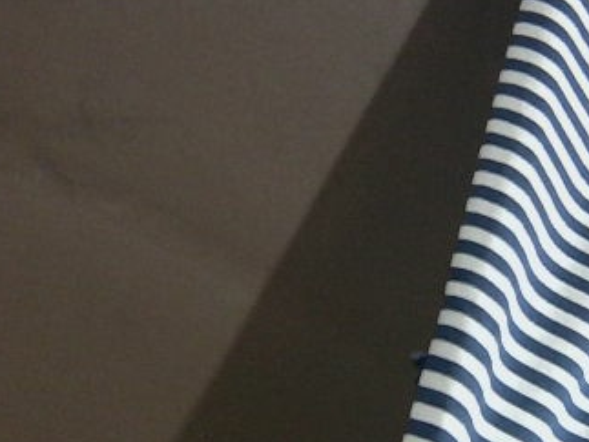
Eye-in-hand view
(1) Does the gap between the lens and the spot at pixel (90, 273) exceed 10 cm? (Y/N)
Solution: Y
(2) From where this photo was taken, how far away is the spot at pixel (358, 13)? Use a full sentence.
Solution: The range from the camera to the spot at pixel (358, 13) is 22.6 cm.
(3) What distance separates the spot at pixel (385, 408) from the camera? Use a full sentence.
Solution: By my estimate, the spot at pixel (385, 408) is 22.6 cm from the camera.
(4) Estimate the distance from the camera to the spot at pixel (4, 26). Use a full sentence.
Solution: In camera coordinates, the spot at pixel (4, 26) has a depth of 21.3 cm.
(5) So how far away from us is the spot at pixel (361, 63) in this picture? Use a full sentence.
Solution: The depth at the spot at pixel (361, 63) is 22.6 cm.
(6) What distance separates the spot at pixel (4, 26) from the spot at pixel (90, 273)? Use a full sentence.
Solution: From the spot at pixel (4, 26) to the spot at pixel (90, 273) it is 6.4 cm.
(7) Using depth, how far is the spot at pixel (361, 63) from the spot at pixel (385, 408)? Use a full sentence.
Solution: The real-world distance between the spot at pixel (361, 63) and the spot at pixel (385, 408) is approximately 9.2 cm.
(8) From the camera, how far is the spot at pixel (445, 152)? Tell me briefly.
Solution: The depth of the spot at pixel (445, 152) is 22.9 cm.
